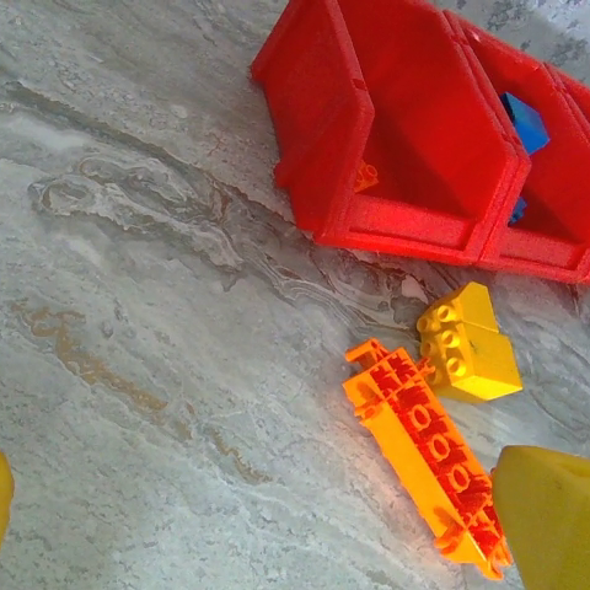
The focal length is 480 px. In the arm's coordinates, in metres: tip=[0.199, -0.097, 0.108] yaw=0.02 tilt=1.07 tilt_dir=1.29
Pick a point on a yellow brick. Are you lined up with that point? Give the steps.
Yellow brick: at (470, 346)
Where the gripper would land if it went straight down: (117, 525)
Error right in the image ≈ 0.166 m
Error up in the image ≈ 0.092 m
Image right, in the arm's axes = (cos(yaw), sin(yaw)) = (cos(0.02), sin(0.02)) = (1.000, 0.020)
Image up, in the arm's axes = (-sin(yaw), cos(yaw)) = (-0.020, 1.000)
Move = error right * image right + error up * image up = 0.166 * (1.000, 0.020) + 0.092 * (-0.020, 1.000) = (0.164, 0.095) m
Target = tip + move = (0.199, -0.097) + (0.164, 0.095) = (0.363, -0.002) m
Length of the move = sqrt(0.164^2 + 0.095^2) = 0.190 m
Lined up (within 0.02 m)? 0.190 >= 0.02, so no
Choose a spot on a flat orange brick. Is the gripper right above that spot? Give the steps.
Flat orange brick: at (428, 472)
Where the gripper would land if it went straight down: (117, 525)
Error right in the image ≈ 0.131 m
Error up in the image ≈ 0.026 m
Image right, in the arm's axes = (cos(yaw), sin(yaw)) = (cos(0.02), sin(0.02)) = (1.000, 0.020)
Image up, in the arm's axes = (-sin(yaw), cos(yaw)) = (-0.020, 1.000)
Move = error right * image right + error up * image up = 0.131 * (1.000, 0.020) + 0.026 * (-0.020, 1.000) = (0.130, 0.029) m
Target = tip + move = (0.199, -0.097) + (0.130, 0.029) = (0.329, -0.068) m
Length of the move = sqrt(0.130^2 + 0.029^2) = 0.133 m
Lined up (within 0.02 m)? 0.133 >= 0.02, so no
